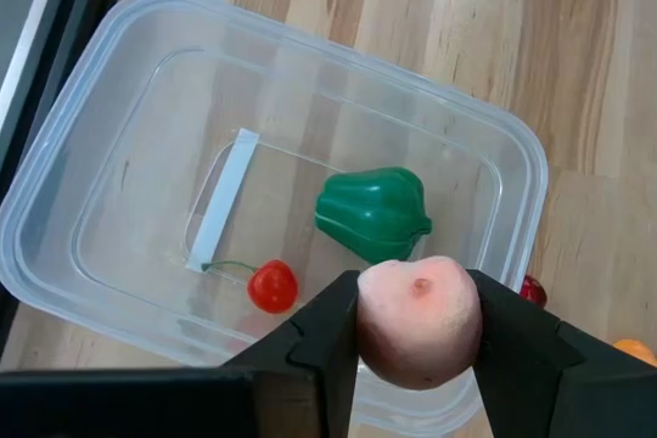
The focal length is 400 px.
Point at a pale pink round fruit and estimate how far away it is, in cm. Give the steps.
Location: (419, 298)
Endpoints: (419, 260), (419, 388)
Span in the image = 388 - 260 = 128 px
Physical span ≈ 2.9 cm
Depth = focal length × physical span / span in the image = 400 × 2.9 / 128 = 9.1 cm
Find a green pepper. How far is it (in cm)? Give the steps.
Location: (370, 208)
Endpoints: (315, 223), (424, 210)
Span in the image = √((424 - 315)² + (223 - 210)²) = 110 px
Physical span ≈ 5.4 cm
Depth = focal length × physical span / span in the image = 400 × 5.4 / 110 = 19.6 cm
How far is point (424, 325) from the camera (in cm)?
8.5
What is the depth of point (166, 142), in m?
0.215
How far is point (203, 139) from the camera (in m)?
0.220
